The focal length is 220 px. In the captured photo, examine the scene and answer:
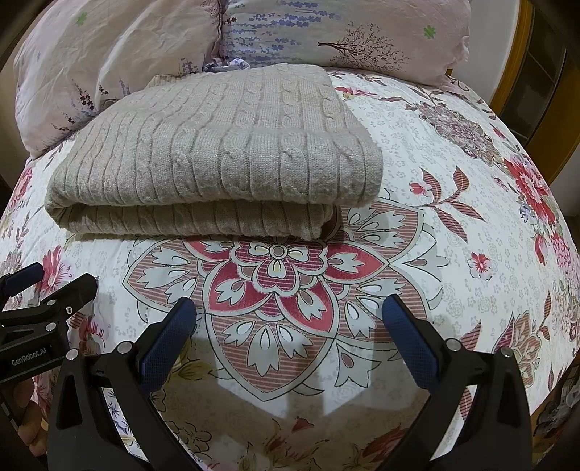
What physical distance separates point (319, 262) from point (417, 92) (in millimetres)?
293

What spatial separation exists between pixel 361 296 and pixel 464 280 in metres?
0.07

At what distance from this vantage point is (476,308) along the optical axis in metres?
0.09

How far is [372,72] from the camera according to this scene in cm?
23.9

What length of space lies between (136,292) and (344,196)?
116 mm

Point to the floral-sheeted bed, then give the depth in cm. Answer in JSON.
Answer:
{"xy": [452, 202], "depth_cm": 12.8}

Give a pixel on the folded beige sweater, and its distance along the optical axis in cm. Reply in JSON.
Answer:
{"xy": [217, 155], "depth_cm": 8.1}

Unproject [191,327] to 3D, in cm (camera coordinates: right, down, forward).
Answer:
(-4.5, 4.1, 9.0)

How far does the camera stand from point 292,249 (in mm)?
113

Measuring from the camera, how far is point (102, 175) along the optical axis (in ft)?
0.27

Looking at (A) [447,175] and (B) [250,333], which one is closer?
(B) [250,333]

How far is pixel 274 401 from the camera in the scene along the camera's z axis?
7.8 centimetres

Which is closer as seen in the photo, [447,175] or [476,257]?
[476,257]

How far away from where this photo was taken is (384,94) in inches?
8.08

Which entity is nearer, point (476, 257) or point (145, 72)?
point (476, 257)

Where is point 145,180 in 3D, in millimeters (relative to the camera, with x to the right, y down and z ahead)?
(-66, -27, 85)

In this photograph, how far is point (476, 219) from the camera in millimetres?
122

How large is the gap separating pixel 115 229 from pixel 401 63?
0.38 metres

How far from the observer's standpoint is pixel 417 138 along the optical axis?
0.16 meters
